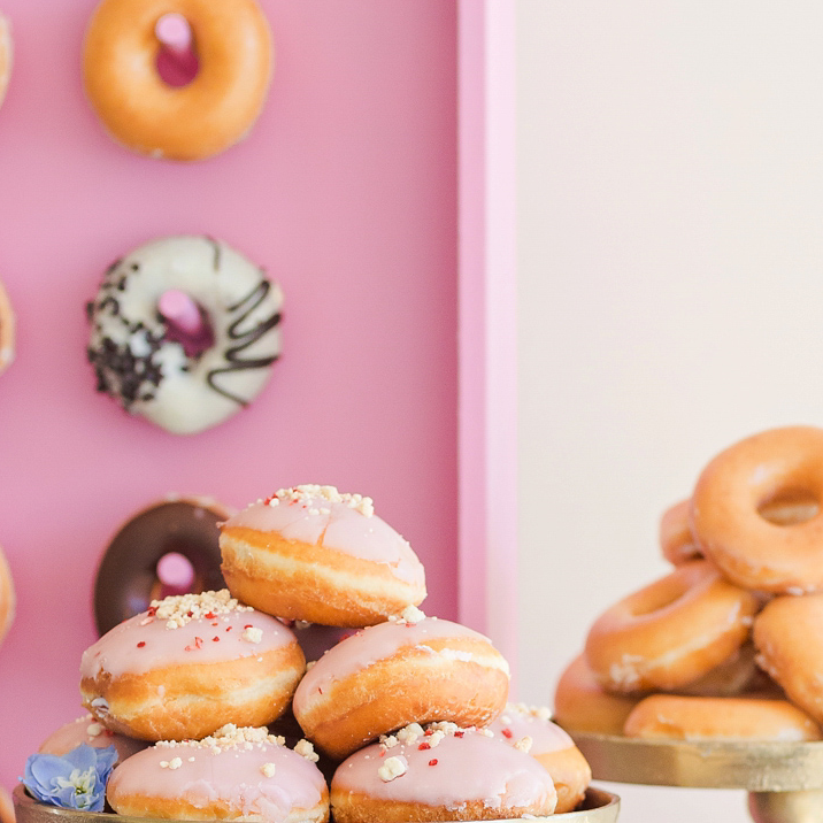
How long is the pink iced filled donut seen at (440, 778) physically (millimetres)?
I'd say 82 millimeters.
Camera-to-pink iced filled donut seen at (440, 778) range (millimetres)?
Approximately 1131 millimeters.
